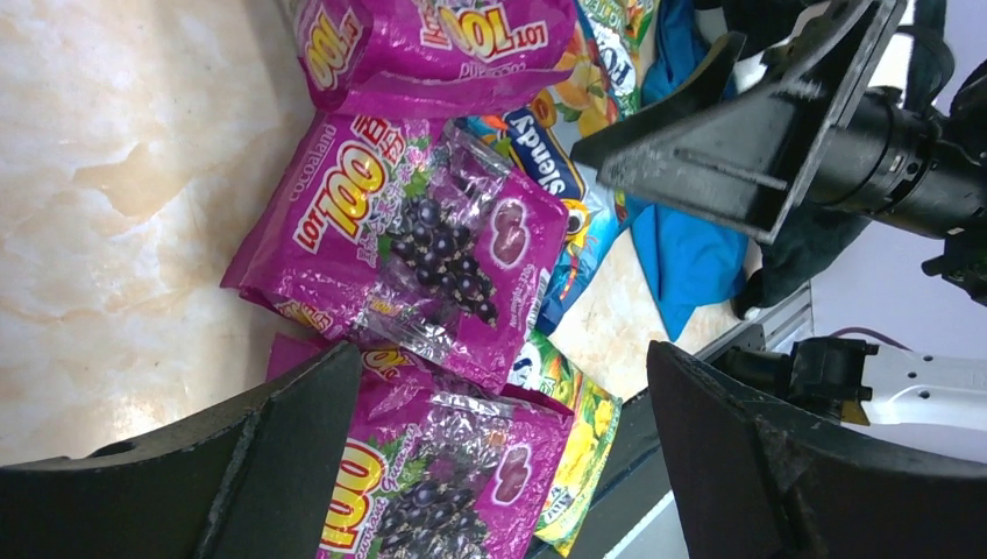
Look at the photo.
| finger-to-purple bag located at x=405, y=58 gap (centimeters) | 12 |
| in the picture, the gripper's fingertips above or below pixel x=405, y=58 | below |
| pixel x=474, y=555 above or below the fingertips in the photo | below |
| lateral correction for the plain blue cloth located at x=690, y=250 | right |
